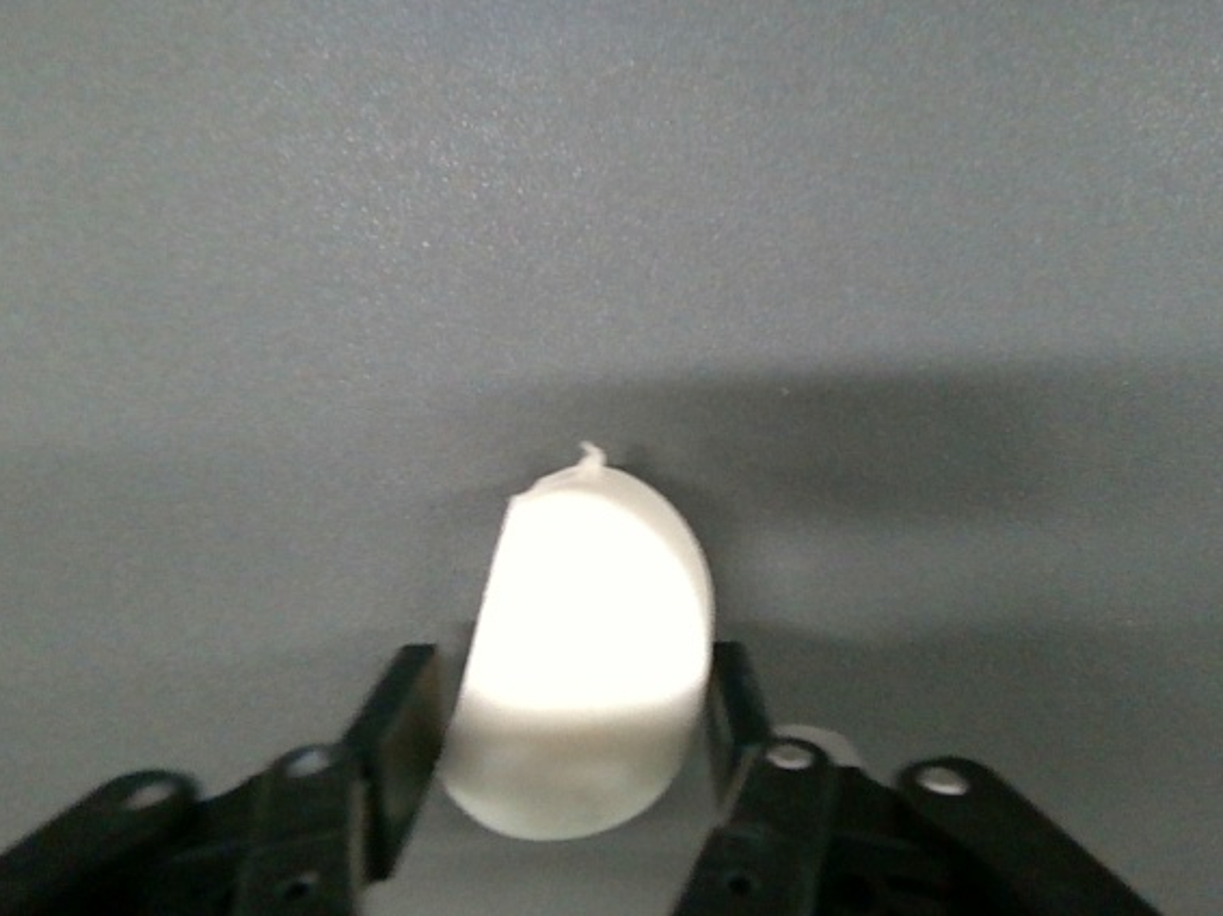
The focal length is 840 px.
- What's the actual width across the off-white bun at (578, 636)?
- The off-white bun at (578, 636): about 0.041 metres.
- How far does the off-white bun at (578, 636) lie from the point of view of this shot?
- Roughly 0.139 metres.
- Along its longest axis, how long is the off-white bun at (578, 636)?
- Somewhere around 0.064 metres.
